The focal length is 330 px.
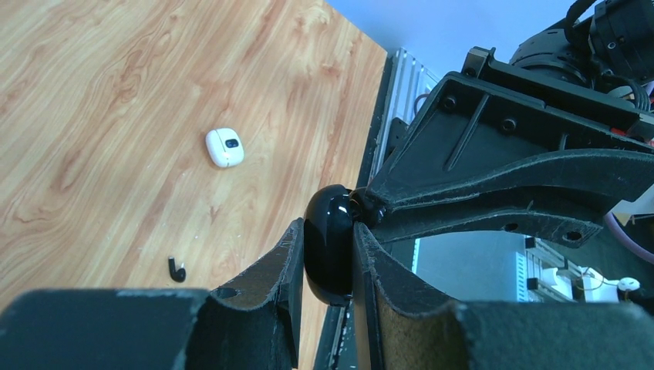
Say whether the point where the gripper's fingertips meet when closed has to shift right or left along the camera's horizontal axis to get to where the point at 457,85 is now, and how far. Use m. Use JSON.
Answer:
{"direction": "right", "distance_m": 0.062}

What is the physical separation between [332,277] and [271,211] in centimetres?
35.8

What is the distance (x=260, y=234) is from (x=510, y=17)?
0.655 meters

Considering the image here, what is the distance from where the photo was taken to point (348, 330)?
1.640 feet

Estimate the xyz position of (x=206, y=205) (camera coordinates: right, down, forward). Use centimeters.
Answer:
(-16.5, 2.2, 43.3)

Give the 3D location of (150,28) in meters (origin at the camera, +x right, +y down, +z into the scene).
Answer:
(-0.253, -0.220, 0.456)

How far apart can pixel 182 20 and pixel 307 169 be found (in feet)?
0.945

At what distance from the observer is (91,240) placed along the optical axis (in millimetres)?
353

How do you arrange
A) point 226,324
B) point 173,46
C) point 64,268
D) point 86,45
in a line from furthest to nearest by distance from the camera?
point 173,46, point 86,45, point 64,268, point 226,324

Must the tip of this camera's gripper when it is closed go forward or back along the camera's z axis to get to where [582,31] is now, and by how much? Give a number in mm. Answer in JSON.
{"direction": "forward", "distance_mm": 62}

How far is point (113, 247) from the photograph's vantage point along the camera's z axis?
0.363m

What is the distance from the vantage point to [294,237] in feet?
0.408

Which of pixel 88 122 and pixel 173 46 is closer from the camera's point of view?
pixel 88 122

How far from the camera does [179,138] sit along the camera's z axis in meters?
0.437

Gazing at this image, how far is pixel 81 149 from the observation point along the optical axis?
14.61 inches

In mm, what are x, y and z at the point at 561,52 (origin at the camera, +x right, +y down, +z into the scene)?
(141, -83, 203)

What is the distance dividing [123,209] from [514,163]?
397 millimetres

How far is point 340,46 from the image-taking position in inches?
26.49

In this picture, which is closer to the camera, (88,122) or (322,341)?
(88,122)

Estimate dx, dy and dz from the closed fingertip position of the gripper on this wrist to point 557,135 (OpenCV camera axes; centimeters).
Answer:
(10.4, -4.2, 0.2)

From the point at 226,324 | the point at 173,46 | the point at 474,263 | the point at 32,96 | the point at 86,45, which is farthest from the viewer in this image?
the point at 474,263

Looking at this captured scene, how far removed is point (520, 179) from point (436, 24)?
0.694 m

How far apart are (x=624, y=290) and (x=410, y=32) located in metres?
0.888

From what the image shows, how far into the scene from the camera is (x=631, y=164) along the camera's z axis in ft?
0.442

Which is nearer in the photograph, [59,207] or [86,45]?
[59,207]

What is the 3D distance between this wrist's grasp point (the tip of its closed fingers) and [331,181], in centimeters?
41.2

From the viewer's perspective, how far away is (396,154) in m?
0.148
